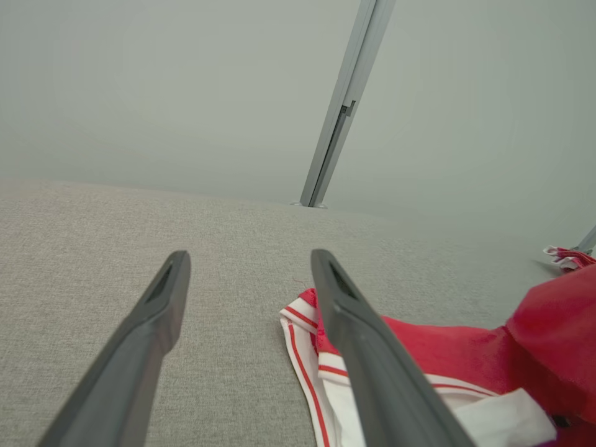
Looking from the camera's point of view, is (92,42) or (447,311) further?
(92,42)

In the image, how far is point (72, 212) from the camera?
318 mm

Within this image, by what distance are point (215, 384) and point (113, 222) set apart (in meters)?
0.220

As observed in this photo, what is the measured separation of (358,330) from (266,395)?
0.524ft

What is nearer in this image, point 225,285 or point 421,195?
point 225,285

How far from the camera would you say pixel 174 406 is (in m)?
0.180

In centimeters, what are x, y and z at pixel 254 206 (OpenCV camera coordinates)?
(-6.3, -2.4, 43.9)

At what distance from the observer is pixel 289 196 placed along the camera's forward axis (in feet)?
2.564

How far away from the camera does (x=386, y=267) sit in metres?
0.378

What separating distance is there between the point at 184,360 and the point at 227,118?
1.781 ft

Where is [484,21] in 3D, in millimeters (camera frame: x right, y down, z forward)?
(389, -423, 667)

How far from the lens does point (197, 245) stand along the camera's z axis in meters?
0.319

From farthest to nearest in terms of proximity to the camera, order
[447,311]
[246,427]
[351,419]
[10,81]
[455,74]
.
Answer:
[455,74], [10,81], [447,311], [351,419], [246,427]

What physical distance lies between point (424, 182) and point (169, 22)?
705 mm

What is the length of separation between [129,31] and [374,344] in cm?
65.9

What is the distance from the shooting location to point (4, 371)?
164 millimetres

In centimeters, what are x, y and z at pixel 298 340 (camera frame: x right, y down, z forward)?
(0.0, 8.8, 23.6)

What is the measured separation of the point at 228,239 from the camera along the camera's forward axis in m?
0.343

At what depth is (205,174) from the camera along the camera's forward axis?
0.692 metres

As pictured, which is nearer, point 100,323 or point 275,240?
point 100,323

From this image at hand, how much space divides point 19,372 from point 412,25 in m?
0.800

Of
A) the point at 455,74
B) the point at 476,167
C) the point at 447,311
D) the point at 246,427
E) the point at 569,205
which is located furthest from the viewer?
the point at 569,205

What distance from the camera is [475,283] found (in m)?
0.405
